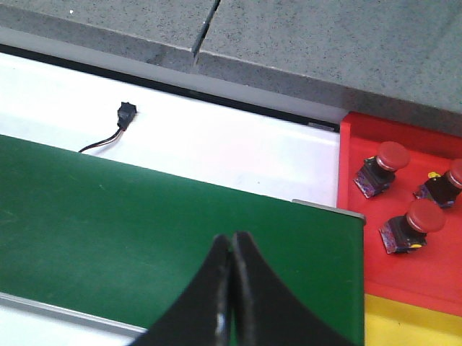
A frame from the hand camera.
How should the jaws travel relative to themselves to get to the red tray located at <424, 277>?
Right 0.221 m, down 0.193 m, forward 0.234 m
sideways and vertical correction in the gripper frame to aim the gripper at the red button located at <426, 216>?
Right 0.201 m, down 0.107 m
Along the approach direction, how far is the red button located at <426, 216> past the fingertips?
0.223 m
